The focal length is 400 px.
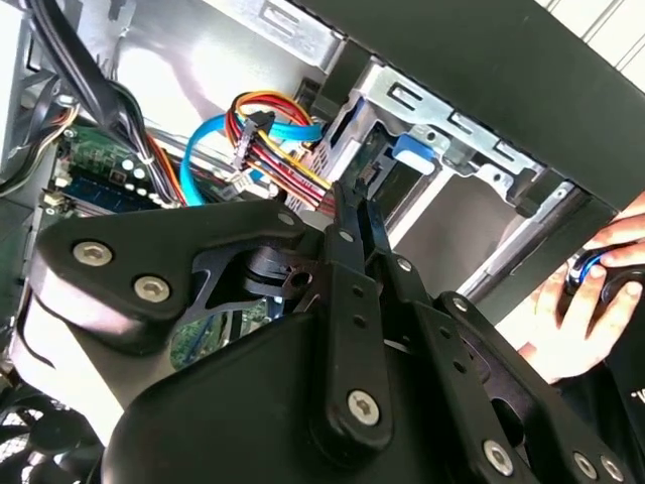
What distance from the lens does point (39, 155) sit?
0.287 m

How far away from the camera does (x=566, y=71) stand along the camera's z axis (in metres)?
0.126

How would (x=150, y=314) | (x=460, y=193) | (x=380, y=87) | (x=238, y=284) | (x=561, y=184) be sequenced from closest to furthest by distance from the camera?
(x=150, y=314), (x=238, y=284), (x=380, y=87), (x=561, y=184), (x=460, y=193)

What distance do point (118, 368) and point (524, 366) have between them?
0.093m

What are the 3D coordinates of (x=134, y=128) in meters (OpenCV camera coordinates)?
(-0.106, -0.063, 0.225)

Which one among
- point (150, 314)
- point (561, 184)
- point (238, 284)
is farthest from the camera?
point (561, 184)

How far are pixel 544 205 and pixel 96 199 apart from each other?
0.284 m

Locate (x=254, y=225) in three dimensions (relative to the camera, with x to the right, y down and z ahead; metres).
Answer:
(-0.017, -0.004, 0.104)

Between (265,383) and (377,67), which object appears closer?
(265,383)

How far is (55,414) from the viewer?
330 millimetres

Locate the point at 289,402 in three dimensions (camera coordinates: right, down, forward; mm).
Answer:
(-5, 27, 67)

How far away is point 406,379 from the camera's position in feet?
0.274

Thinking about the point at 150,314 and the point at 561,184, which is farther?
the point at 561,184

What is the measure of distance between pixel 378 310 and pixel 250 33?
0.809 ft

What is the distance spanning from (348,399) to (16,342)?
66 millimetres

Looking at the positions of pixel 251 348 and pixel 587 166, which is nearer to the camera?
pixel 251 348

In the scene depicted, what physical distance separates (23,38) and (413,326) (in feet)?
0.479

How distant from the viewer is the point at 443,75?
125 millimetres

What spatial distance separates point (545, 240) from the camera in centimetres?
16.4

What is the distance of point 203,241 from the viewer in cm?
8.8

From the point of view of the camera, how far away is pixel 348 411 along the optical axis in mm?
61

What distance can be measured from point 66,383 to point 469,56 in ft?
0.437

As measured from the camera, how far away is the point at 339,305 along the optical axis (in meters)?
0.084
